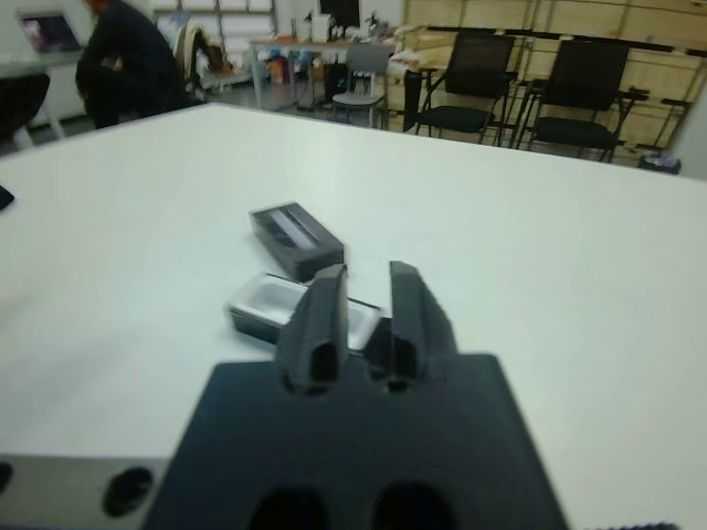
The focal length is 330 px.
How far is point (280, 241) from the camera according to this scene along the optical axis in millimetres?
299

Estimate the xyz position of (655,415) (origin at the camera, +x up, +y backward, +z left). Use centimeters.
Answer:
(-8.2, -19.9, -18.0)

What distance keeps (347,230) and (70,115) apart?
342.3cm

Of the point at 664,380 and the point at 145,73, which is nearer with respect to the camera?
the point at 664,380

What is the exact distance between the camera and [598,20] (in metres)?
1.863

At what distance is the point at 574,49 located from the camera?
6.023ft

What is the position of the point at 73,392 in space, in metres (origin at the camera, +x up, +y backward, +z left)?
(-0.068, -0.201, 0.182)

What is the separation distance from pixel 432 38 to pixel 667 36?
4.772 ft

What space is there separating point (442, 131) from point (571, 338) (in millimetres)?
2488

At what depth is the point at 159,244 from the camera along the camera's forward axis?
33.6 cm

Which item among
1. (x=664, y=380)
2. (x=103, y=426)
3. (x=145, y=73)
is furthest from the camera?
(x=145, y=73)

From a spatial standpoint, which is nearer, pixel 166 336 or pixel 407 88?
pixel 166 336

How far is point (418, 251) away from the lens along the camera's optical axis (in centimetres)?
33.6

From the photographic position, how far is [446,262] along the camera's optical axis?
0.322 m

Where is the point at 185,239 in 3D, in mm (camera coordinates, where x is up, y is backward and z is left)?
(47, -345, 189)

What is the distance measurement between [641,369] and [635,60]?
2.497 meters

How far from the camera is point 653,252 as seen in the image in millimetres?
343

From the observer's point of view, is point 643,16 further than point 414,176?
Yes

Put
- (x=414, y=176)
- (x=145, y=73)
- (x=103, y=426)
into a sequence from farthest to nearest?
(x=145, y=73) → (x=414, y=176) → (x=103, y=426)

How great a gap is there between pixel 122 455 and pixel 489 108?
8.599ft

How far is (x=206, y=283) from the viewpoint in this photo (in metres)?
0.290

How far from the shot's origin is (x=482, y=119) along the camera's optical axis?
2113 mm

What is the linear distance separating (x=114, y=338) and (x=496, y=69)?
2569 mm
